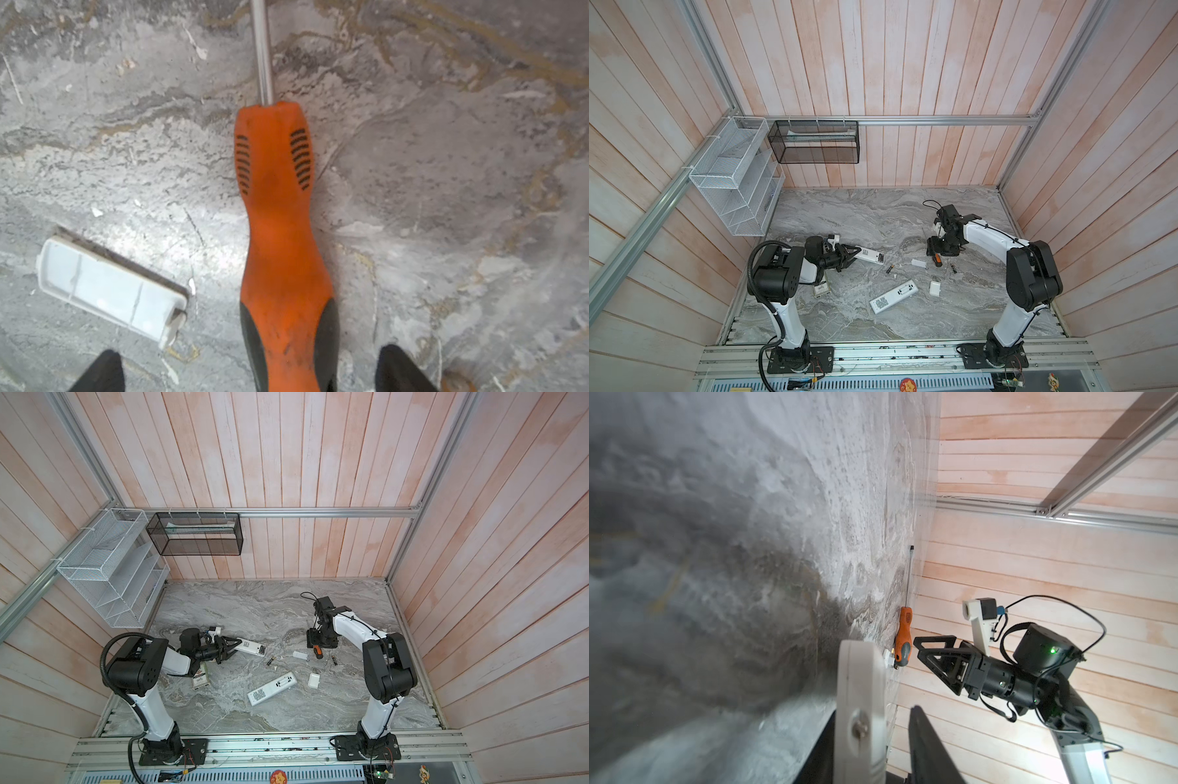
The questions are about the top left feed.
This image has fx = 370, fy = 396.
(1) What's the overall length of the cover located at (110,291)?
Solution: Around 2.5 in long.
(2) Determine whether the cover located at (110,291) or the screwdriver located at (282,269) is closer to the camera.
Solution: The nearer one is the screwdriver.
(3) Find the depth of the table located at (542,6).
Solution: I'd say 3.7 in.
